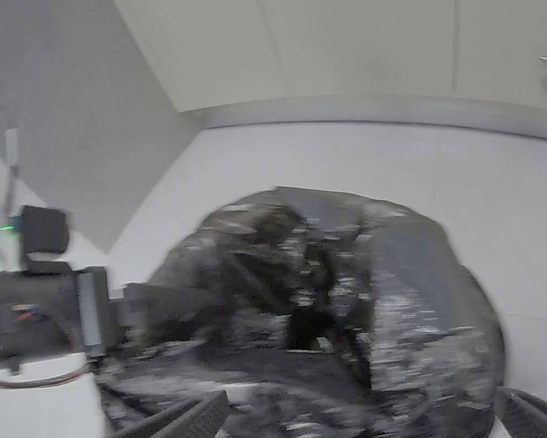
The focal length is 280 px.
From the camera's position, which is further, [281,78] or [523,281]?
[281,78]

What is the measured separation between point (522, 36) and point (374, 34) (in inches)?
10.72

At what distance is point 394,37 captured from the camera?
459 millimetres

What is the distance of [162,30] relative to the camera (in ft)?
2.212

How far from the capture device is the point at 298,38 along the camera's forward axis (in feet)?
1.823

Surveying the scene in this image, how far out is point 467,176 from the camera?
0.472 meters

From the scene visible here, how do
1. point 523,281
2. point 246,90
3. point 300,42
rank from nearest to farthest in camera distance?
point 523,281, point 300,42, point 246,90

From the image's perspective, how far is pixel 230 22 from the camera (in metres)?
0.589

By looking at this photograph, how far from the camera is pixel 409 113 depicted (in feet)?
2.015

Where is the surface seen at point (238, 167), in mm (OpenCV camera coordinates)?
(-94, -134, 763)

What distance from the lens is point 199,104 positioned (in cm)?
84.5

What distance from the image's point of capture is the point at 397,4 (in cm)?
40.8

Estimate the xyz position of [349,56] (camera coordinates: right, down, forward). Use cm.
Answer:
(13.9, -34.1, 53.6)

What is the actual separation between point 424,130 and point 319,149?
0.263 meters

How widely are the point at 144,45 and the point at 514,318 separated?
1.042m

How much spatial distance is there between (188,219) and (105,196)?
258 millimetres

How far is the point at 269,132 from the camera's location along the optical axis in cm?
83.1

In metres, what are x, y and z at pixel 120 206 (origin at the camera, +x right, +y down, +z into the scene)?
(-0.429, -0.042, 0.780)

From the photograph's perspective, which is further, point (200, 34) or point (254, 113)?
point (254, 113)

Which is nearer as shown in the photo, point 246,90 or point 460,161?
point 460,161

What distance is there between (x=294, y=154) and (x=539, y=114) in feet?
1.917

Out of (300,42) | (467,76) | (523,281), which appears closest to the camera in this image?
(523,281)

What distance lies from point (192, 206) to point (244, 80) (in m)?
0.341
